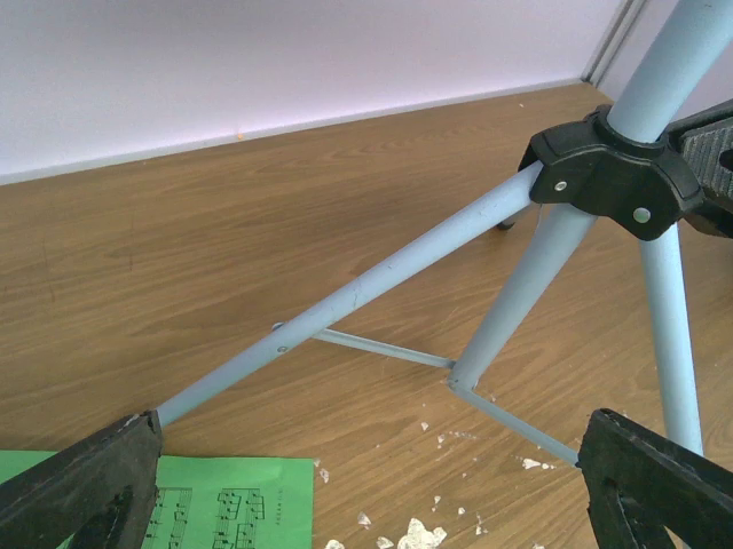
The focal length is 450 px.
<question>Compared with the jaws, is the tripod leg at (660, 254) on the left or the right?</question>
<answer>Right.</answer>
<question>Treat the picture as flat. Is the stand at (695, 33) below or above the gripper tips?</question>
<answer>Above.</answer>
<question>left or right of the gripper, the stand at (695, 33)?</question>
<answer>Right.</answer>
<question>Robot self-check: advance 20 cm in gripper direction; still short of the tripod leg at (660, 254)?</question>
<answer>Nope.</answer>
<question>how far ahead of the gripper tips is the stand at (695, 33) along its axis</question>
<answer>8.2 cm.</answer>
